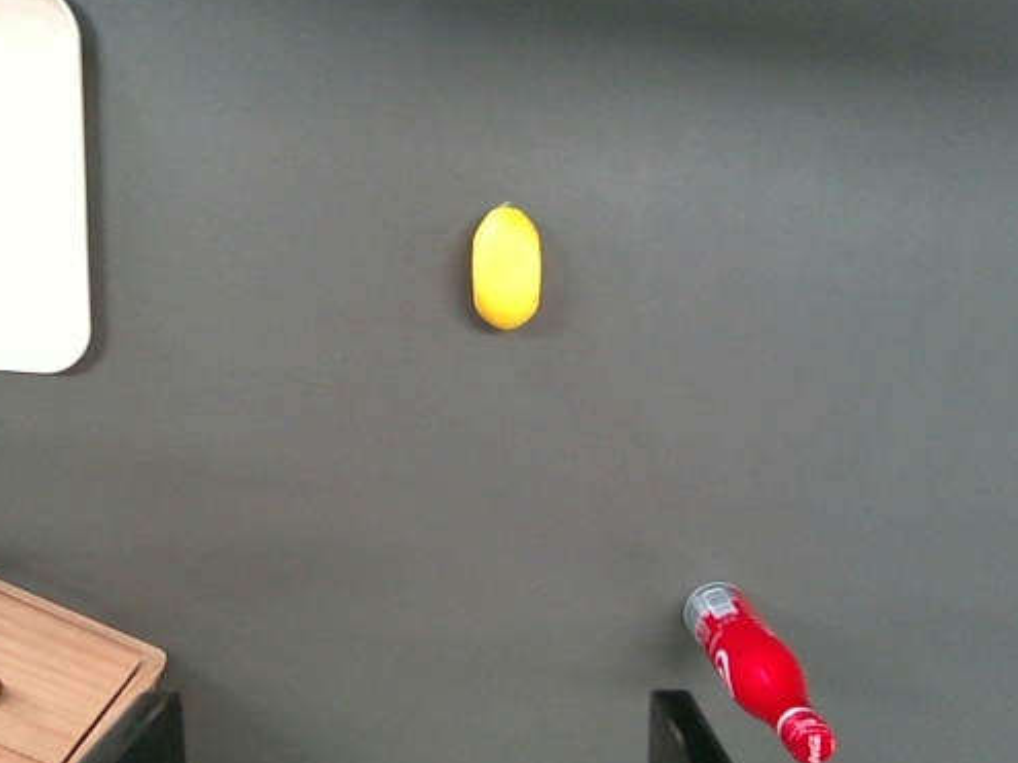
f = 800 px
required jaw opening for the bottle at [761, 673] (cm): 5
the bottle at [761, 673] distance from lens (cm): 52
